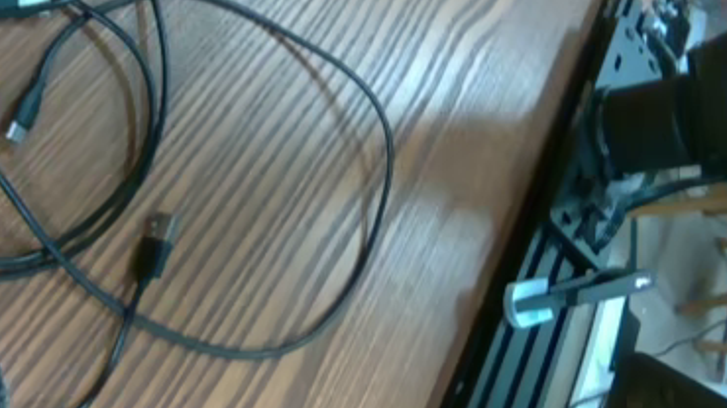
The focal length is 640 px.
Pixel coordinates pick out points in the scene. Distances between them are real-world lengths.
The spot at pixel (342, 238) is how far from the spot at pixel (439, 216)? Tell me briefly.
7.4 centimetres
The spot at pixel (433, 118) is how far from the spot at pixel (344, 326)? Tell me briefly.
14.0 centimetres
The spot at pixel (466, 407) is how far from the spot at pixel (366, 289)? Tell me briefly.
8.7 centimetres
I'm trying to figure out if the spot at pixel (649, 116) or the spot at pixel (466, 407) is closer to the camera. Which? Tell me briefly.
The spot at pixel (466, 407) is nearer the lens.
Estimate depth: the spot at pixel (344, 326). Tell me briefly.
Somewhere near 34.3 centimetres.
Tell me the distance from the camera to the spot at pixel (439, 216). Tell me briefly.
39.3 centimetres, roughly.
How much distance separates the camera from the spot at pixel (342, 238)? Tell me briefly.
Roughly 34.7 centimetres from the viewpoint.
